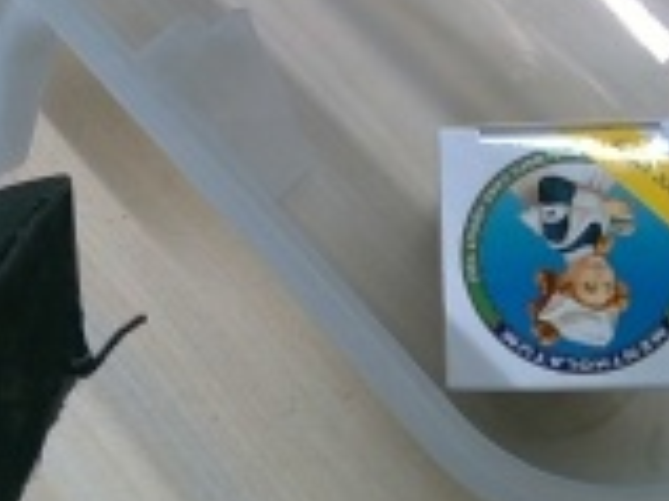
From the viewpoint of this shot, is point [309, 170] under 400 millimeters away? Yes or no?
yes
Depth to point [519, 48], please. (Unit: millimeters)
From where the picture was taken, point [519, 48] is about 227 millimeters away.
How far from the camera would you say point [595, 35] is, in millimeters?
Seen from the camera, point [595, 35] lies at a depth of 226 millimeters.
what is distance between point [666, 439] and point [229, 406]
(Unit: millimeters)
The straight-line distance between point [666, 439] and point [229, 406] is 100 millimeters.
I'd like to know the distance between point [309, 170] and point [511, 385]. (Unit: millimeters)
In the real scene, point [309, 170] and point [511, 385] are separated by 94 millimeters, point to point.
When you look at this picture and think about how far things are from the camera, which would you say is nearer, point [666, 439] or point [511, 385]?
Depth-wise, of point [666, 439] and point [511, 385], the nearer is point [511, 385].
